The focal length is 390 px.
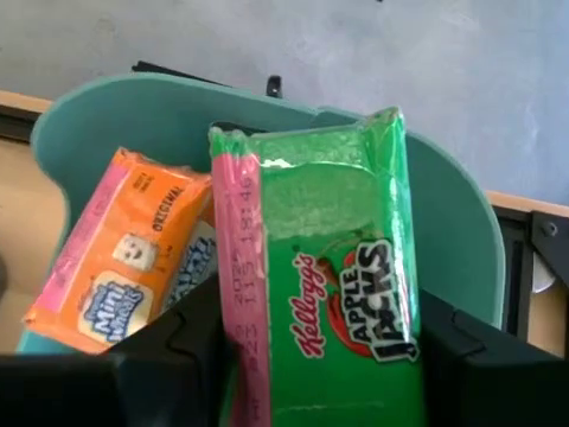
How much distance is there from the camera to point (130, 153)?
0.463 feet

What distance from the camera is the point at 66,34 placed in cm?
120.0

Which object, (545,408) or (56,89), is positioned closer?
(545,408)

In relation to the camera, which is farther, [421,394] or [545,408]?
[421,394]

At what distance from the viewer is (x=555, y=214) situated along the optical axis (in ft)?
0.820

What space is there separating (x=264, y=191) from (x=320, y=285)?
0.020 meters

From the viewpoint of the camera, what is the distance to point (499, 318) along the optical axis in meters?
0.135

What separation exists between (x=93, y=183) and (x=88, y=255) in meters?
0.065

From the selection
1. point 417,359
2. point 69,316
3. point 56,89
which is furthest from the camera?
point 56,89

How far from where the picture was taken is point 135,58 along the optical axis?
1.191 meters

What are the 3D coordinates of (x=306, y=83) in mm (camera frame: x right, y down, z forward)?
(67, -406, 1203)

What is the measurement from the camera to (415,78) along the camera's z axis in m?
1.228

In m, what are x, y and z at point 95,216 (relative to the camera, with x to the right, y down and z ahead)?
(-0.065, 0.001, 0.130)

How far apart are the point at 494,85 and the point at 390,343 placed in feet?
4.609

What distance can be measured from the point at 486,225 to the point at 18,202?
28.4cm

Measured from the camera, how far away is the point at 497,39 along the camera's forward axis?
1.274 m

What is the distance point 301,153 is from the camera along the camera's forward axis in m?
0.073

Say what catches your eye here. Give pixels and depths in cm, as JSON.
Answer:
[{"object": "green cereal box", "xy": [330, 273], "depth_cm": 6.8}, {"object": "orange box", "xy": [116, 267], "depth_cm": 12.6}]
